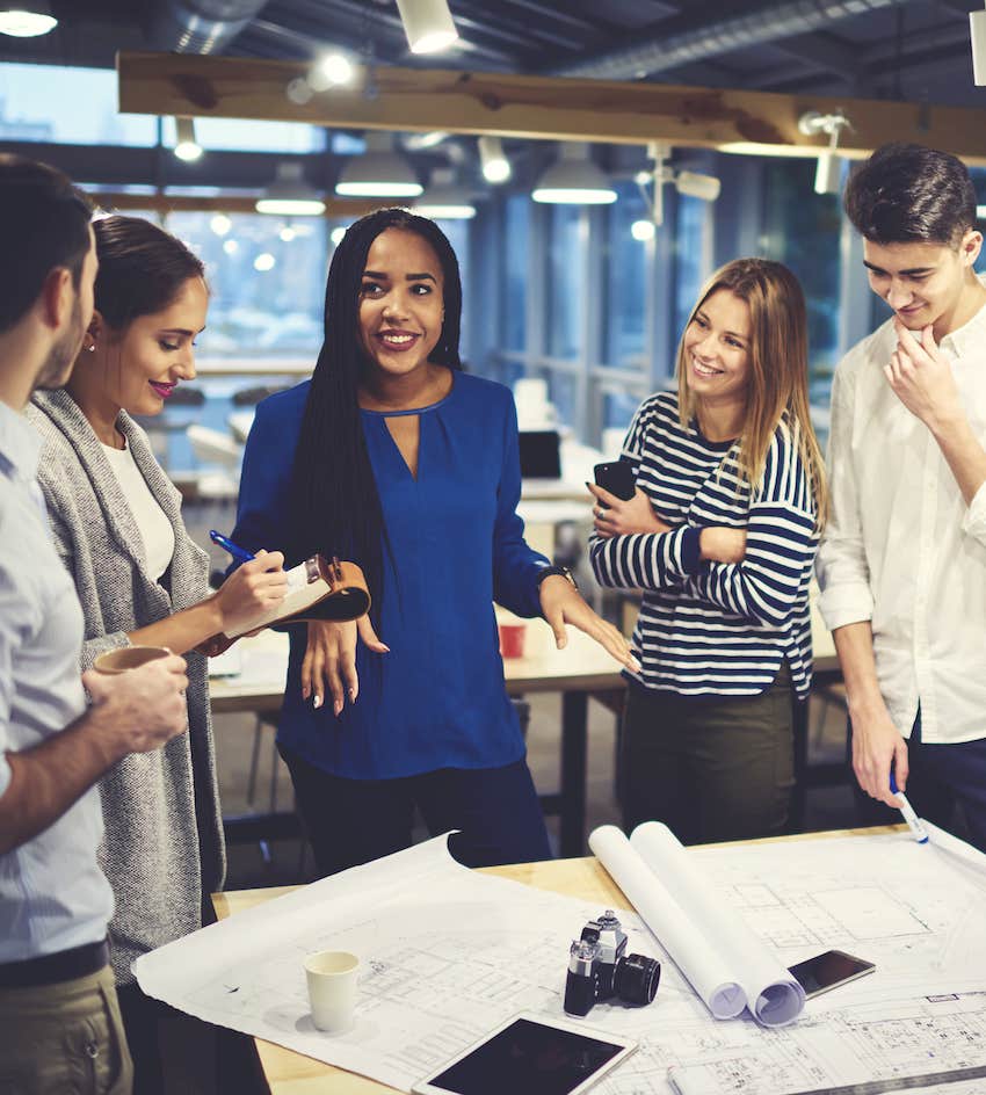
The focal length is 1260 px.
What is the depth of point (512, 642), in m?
3.516
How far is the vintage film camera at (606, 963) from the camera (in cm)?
157.3
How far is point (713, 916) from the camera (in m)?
1.650
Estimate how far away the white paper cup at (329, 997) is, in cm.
150.2
